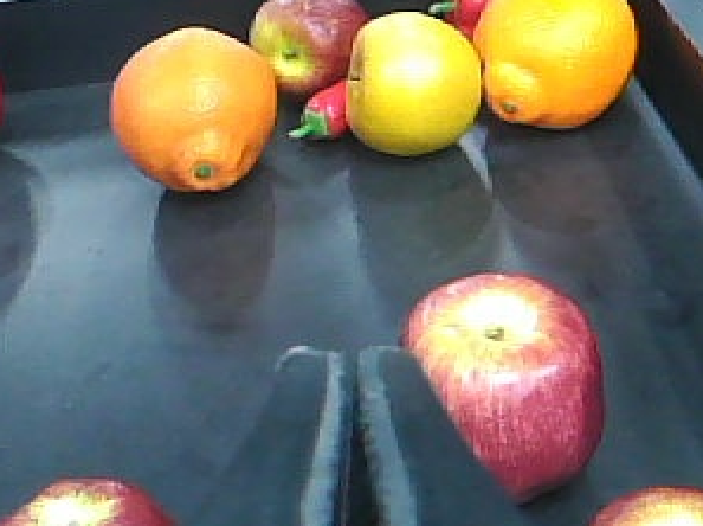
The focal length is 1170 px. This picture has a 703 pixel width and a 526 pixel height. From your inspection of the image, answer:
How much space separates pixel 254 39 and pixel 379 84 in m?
0.12

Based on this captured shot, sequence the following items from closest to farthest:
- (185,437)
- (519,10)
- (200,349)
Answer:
(185,437), (200,349), (519,10)

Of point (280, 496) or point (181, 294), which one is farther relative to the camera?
point (181, 294)

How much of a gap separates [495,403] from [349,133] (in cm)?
33.2

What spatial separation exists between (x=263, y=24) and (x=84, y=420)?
0.30 meters

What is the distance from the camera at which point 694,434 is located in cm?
47.2

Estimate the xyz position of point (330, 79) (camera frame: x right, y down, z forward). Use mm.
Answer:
(-13, -115, 725)

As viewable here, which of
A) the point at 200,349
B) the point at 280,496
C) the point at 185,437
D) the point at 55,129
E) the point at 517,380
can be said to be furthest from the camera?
the point at 55,129

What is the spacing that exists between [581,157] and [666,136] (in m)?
0.05

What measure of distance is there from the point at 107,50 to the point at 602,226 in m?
0.39

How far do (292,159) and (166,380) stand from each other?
0.662 feet

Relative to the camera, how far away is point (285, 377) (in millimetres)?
109

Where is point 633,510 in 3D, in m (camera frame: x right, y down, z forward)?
(0.081, 0.070, 0.347)

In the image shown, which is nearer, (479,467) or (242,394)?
(479,467)

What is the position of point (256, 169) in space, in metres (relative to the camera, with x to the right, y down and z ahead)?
(-0.056, -0.056, 0.696)

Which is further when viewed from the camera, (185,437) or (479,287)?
(185,437)

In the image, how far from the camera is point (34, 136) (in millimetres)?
771

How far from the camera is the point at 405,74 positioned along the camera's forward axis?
2.102 feet

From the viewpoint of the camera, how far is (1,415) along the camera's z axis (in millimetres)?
536

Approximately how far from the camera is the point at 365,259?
0.60 metres

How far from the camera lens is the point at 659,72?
67.3 centimetres

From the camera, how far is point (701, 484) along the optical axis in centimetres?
45.1

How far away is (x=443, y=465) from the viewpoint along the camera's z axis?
9.4 centimetres
